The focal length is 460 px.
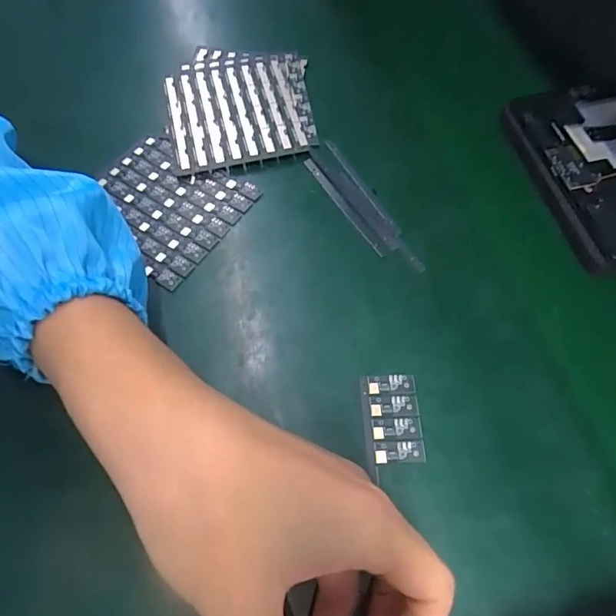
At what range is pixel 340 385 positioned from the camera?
0.257 meters

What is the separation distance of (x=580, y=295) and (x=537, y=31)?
1140mm

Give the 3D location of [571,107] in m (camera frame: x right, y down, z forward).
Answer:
(0.201, -0.153, 0.350)

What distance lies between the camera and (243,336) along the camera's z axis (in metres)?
0.270

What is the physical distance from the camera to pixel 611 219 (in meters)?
0.298

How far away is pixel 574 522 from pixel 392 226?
194 mm

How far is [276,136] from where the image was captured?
340 mm

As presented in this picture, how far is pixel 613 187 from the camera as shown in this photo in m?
0.306

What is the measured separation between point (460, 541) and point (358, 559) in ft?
0.293

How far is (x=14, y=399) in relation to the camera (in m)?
0.261

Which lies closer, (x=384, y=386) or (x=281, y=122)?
(x=384, y=386)

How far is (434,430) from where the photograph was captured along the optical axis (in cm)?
24.6

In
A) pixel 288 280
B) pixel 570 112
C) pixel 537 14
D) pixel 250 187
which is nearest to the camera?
pixel 288 280

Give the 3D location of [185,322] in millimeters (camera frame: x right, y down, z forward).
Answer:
(-73, 8, 273)

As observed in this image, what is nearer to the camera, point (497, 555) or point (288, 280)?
point (497, 555)

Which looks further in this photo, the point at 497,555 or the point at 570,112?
the point at 570,112

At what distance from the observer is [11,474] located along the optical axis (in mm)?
247

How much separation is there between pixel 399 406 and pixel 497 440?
0.054 meters

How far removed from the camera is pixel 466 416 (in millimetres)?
250

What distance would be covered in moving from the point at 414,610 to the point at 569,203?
270 mm

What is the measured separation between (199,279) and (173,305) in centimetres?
2.3

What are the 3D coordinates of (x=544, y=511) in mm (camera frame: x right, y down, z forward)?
(118, 101, 229)

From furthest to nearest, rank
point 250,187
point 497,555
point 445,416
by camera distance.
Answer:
point 250,187
point 445,416
point 497,555
